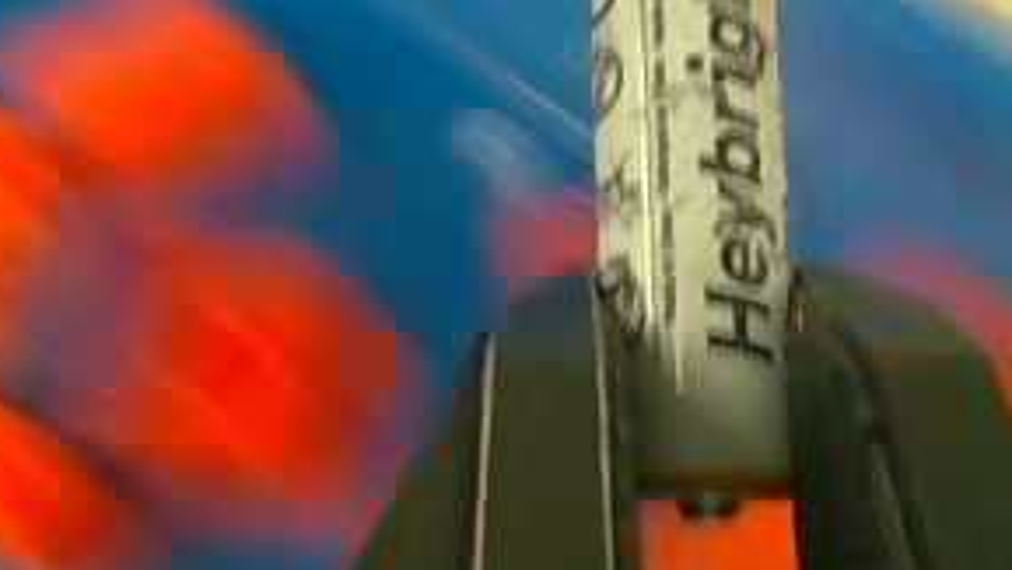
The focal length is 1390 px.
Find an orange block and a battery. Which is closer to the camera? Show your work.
Orange block: pixel (162, 89), depth ≈ 19.5 cm
Battery: pixel (691, 148), depth ≈ 9.5 cm
Compare the depths: 9.5 < 19.5
Closer: battery
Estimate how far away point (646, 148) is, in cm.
9.6
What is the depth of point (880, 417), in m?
0.071
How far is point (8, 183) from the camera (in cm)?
18.8
